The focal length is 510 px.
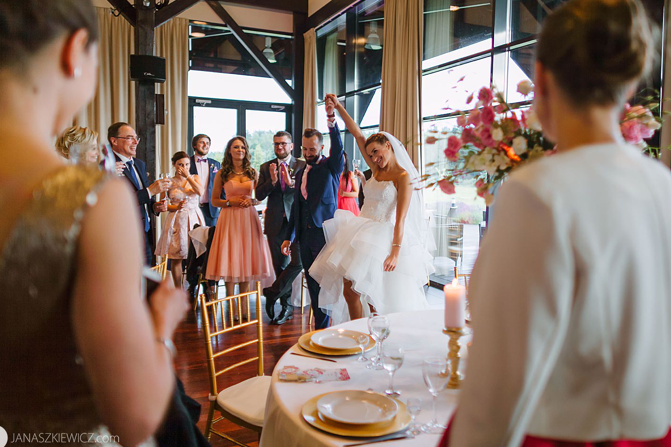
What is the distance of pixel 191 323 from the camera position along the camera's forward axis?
4758mm

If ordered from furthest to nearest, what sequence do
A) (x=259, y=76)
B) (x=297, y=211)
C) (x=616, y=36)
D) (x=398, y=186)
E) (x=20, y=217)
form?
(x=259, y=76) > (x=297, y=211) > (x=398, y=186) > (x=616, y=36) > (x=20, y=217)

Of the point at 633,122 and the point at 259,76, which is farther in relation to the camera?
the point at 259,76

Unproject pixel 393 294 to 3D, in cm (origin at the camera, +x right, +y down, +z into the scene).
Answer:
(36, 44, 318)

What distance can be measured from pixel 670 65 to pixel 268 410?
9.53 ft

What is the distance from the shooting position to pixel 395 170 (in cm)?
346

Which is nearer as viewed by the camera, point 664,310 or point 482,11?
point 664,310

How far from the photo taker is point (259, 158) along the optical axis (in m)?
8.67

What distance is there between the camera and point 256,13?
8.39 metres

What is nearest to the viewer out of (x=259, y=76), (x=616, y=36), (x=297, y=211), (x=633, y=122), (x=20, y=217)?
(x=20, y=217)

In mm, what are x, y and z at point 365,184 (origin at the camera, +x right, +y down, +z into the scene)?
(213, -276, 3619)

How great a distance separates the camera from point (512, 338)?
2.18 ft

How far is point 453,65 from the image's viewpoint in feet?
17.5

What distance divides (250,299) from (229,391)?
3321 mm

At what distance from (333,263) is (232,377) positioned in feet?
3.42

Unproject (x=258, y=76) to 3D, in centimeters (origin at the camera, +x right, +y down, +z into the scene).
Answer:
(-129, -247, 859)

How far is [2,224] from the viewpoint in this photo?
1.94 ft

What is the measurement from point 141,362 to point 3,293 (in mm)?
175

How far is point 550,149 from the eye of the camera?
54.0 inches

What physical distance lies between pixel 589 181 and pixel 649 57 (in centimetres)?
23

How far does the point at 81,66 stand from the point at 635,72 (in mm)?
760

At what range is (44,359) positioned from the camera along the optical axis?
638 millimetres

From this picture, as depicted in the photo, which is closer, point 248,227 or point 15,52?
point 15,52
